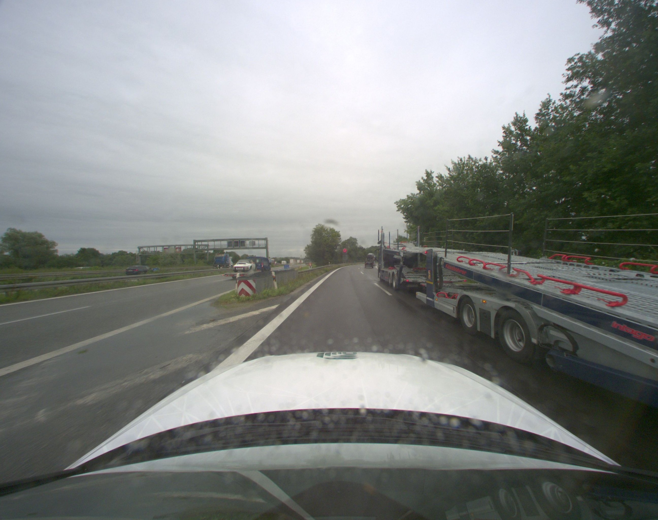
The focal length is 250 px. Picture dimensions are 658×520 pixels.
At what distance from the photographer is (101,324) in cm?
642

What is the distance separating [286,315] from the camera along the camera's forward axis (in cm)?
698

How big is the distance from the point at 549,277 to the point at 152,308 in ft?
35.9

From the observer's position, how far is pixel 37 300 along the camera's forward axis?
1105 centimetres

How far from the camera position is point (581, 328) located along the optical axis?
2706mm

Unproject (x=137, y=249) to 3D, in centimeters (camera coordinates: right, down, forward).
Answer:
(-6258, -270, 7874)

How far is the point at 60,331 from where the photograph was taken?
5809 mm

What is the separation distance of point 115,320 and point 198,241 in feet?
237

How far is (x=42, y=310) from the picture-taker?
8.70 meters

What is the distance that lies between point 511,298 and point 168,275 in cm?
2561

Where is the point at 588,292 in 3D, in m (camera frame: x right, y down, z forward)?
(2.71, 0.36, 2.62)

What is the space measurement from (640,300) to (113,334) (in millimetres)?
8436

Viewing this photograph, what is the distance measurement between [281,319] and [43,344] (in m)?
4.68

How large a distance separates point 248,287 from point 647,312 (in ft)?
32.9

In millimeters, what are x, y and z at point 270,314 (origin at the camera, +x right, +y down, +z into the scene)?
(-1821, 1601, 7122)

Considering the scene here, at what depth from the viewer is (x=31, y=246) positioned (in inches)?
3088

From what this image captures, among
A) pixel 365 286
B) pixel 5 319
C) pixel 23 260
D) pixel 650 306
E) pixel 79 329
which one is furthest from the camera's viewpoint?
pixel 23 260

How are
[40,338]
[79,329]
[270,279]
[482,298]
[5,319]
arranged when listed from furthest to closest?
1. [270,279]
2. [5,319]
3. [79,329]
4. [40,338]
5. [482,298]

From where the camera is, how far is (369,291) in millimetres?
12297

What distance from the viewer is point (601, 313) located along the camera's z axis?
245 cm

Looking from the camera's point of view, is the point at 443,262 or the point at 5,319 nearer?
the point at 443,262

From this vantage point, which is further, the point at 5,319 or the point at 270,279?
the point at 270,279

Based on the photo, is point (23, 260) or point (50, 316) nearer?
point (50, 316)
